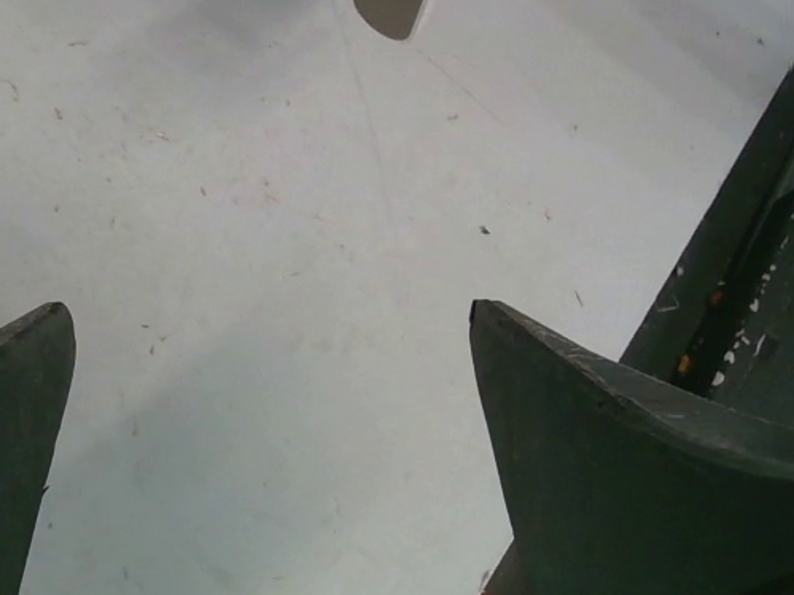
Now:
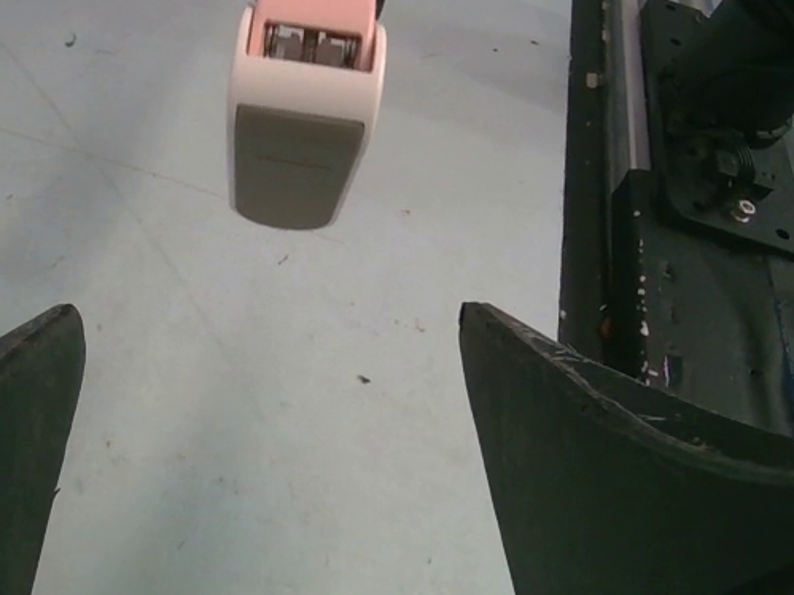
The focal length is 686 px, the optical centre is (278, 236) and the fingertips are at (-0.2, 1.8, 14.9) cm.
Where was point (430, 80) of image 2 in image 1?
[638, 34]
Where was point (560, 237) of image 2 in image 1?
[706, 208]
